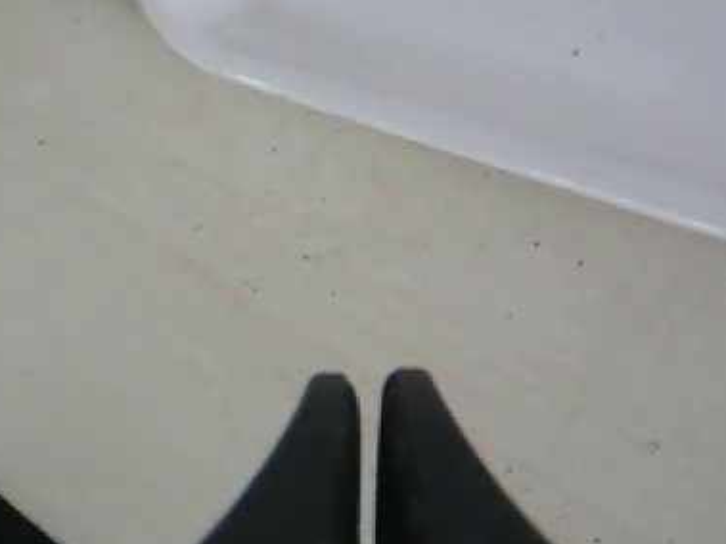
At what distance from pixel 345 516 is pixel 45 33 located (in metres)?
0.171

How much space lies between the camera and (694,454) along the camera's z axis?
184mm

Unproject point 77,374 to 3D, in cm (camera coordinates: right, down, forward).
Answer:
(-7.0, 2.5, 23.5)

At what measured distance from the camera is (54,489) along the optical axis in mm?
245

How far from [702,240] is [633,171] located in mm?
18

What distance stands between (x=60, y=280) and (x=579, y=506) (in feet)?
0.429

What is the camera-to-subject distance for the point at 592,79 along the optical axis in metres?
0.175

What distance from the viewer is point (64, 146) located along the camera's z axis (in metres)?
0.224

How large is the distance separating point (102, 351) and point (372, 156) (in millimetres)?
86

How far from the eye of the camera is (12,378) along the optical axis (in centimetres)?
24.4

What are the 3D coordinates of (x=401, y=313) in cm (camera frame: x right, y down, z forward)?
(0.8, 0.9, 20.1)

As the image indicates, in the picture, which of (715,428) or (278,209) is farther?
(278,209)

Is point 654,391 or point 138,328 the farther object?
point 138,328

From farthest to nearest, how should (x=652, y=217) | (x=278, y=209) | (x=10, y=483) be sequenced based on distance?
(x=10, y=483), (x=278, y=209), (x=652, y=217)

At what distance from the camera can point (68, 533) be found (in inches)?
9.72

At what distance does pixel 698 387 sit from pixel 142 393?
0.126m

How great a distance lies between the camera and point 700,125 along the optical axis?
0.556ft

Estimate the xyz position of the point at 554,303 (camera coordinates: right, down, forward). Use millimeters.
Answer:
(38, 6, 188)

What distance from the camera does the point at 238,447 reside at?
222mm

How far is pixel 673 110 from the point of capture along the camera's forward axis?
17.0cm

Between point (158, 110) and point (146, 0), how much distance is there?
0.024 meters

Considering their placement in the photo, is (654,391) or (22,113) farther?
(22,113)

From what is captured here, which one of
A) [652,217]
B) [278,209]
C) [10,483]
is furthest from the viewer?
[10,483]
